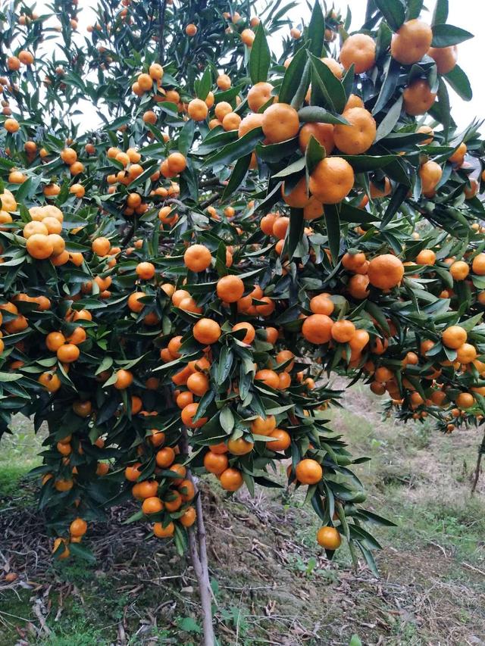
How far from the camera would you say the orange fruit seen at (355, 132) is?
I'd estimate 63.3 cm.
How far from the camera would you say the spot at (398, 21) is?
I'd estimate 66.9 cm.
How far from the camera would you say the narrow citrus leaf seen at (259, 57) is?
I'd estimate 75.2 cm.
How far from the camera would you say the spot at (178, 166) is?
I'd estimate 110.5 cm.
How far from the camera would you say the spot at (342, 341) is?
I'd estimate 88.3 cm.
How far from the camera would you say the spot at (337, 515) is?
I'd estimate 96.9 cm.
